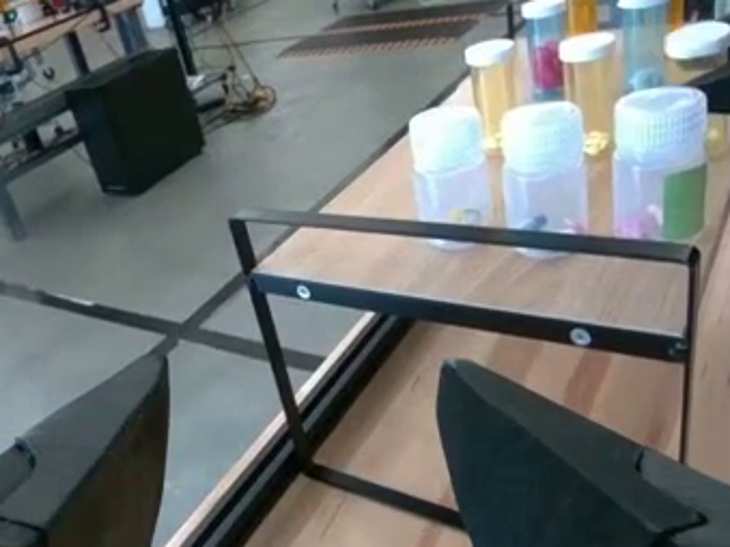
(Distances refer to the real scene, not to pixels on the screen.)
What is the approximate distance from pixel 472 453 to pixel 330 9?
550.0 centimetres

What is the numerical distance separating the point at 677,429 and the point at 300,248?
231mm

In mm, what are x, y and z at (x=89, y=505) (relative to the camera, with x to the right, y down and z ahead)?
(-26, 22, 63)

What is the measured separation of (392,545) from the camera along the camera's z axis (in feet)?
1.21

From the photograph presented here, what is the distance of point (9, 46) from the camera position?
112.78 inches

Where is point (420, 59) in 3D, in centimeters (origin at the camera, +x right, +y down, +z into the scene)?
(29.3, -118.2, 393.5)

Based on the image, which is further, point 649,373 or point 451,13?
point 451,13

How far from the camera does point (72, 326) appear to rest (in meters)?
2.24

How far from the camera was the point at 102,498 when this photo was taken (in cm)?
6.7

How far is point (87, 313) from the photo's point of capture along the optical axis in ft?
7.55

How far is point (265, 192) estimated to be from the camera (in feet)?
9.45

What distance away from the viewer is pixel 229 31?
485.2 centimetres

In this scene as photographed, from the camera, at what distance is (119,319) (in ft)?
7.35

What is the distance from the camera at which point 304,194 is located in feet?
9.07

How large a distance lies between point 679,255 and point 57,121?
12.225 ft

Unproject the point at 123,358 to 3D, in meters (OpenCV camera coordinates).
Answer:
(-0.733, 0.259, 2.038)

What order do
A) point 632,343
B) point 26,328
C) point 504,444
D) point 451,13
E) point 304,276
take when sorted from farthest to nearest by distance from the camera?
point 451,13 > point 26,328 > point 304,276 > point 632,343 > point 504,444

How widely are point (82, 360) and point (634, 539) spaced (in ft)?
7.24

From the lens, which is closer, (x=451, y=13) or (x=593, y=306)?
(x=593, y=306)

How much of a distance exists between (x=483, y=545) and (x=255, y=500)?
324 millimetres

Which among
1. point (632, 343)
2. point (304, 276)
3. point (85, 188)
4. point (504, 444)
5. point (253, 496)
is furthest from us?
point (85, 188)

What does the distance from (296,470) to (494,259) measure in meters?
0.19

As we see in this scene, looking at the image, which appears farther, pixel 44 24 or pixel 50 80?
pixel 50 80
